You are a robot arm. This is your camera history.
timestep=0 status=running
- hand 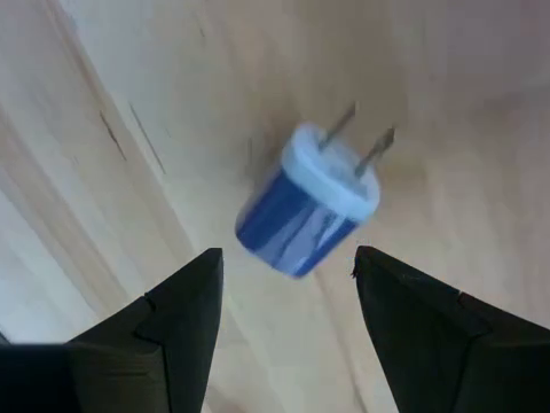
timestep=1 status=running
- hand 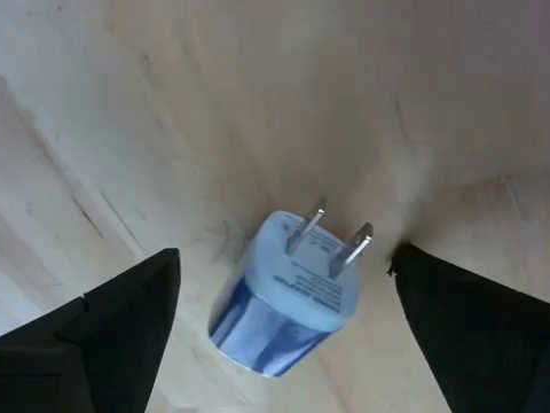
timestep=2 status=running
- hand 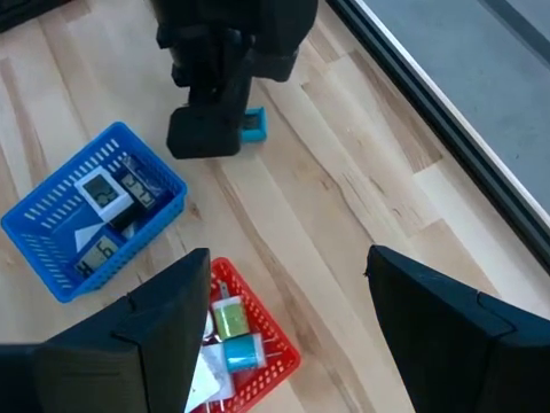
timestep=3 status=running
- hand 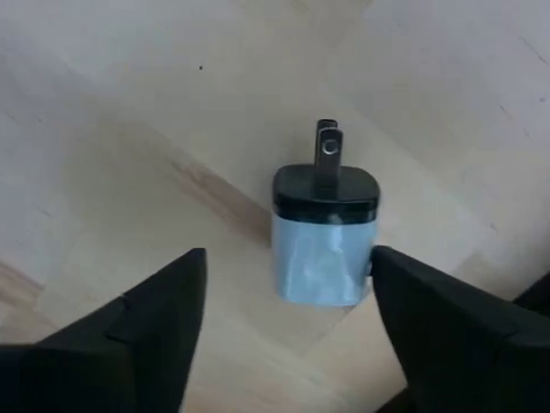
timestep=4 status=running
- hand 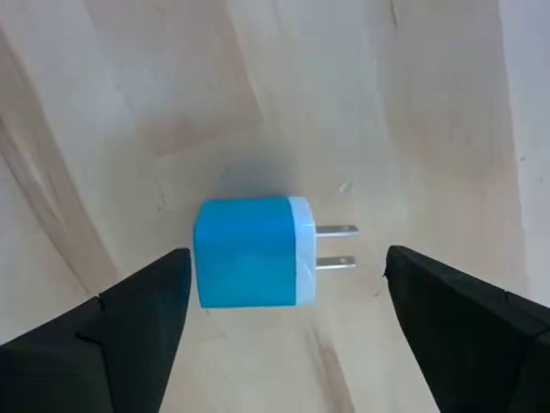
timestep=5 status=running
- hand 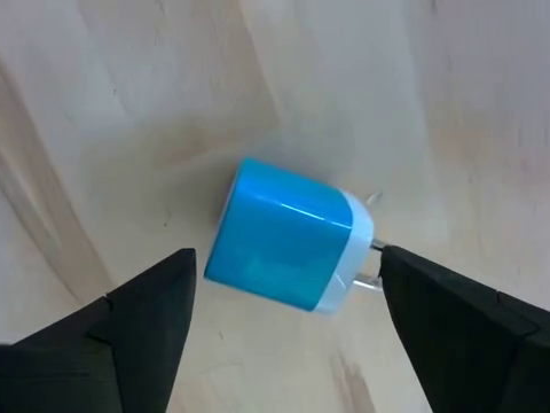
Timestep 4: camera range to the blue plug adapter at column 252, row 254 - 12 centimetres.
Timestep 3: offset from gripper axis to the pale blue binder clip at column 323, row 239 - 1 centimetre to the right; 1 centimetre up.
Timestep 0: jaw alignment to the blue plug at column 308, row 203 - 0 centimetres to the right; 2 centimetres up.
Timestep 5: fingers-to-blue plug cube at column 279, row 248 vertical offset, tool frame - 1 centimetre up.
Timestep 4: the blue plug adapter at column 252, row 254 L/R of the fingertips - Left.
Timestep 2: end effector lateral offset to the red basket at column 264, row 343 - 1 centimetre to the left.
